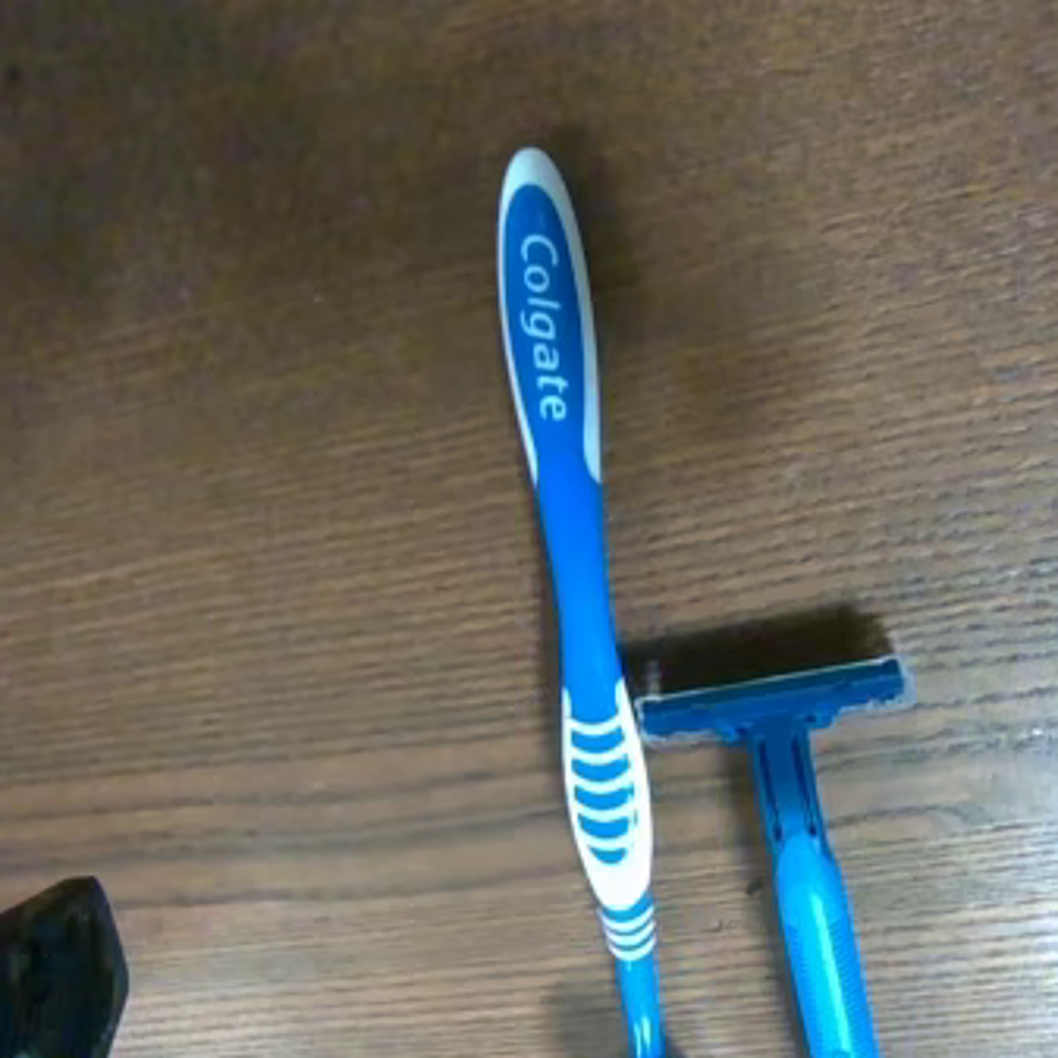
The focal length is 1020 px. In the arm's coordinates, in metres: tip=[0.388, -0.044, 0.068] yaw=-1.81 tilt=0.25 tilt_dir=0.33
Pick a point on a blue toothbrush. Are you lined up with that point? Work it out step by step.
Blue toothbrush: at (620, 836)
Spot straight below the gripper: (665, 696)
Gap right in the image ~ -0.007 m
Gap up in the image ~ -0.023 m
Image right, in the arm's axes = (cos(yaw), sin(yaw)) = (cos(-1.81), sin(-1.81)) = (-0.237, -0.972)
Image up, in the arm's axes = (-sin(yaw), cos(yaw)) = (0.972, -0.237)
Move = gap right * image right + gap up * image up = -0.007 * (-0.237, -0.972) + (-0.023) * (0.972, -0.237) = (-0.021, 0.012) m
New position = tip + move = (0.388, -0.044) + (-0.021, 0.012) = (0.367, -0.032) m
Length of the move = sqrt((-0.021)**2 + 0.012**2) = 0.024 m
Lined up (within 0.02 m)? 0.024 >= 0.02, so no
